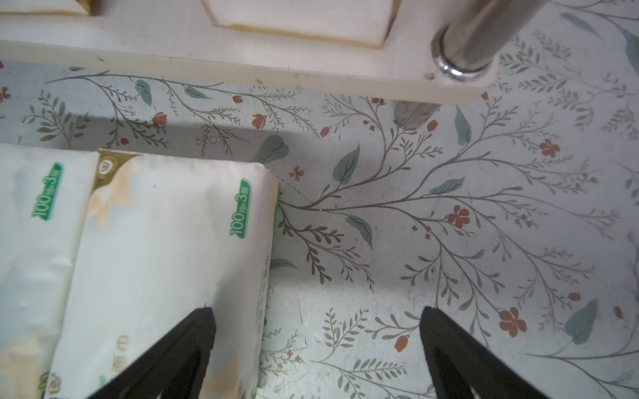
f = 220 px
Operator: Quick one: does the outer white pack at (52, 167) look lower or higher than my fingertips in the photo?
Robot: higher
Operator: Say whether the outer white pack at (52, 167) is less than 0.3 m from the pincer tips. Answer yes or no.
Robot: yes
